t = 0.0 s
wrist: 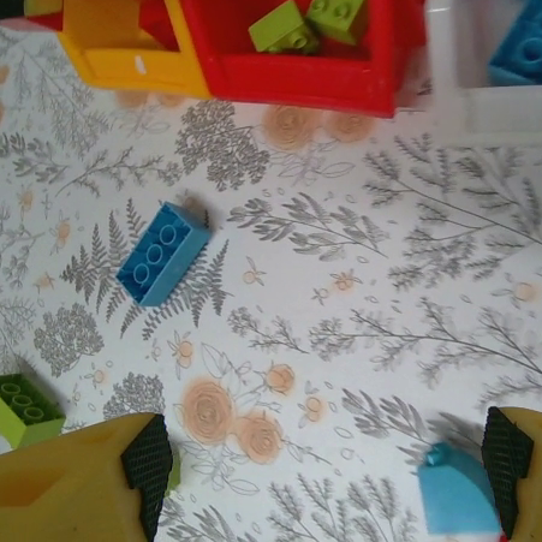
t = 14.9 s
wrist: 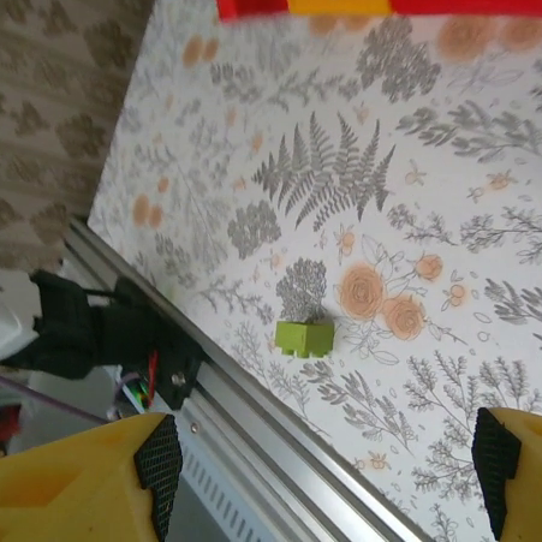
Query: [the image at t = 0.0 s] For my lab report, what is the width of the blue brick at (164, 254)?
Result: 1.5 in
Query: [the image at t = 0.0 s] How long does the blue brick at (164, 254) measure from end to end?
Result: 2.7 in
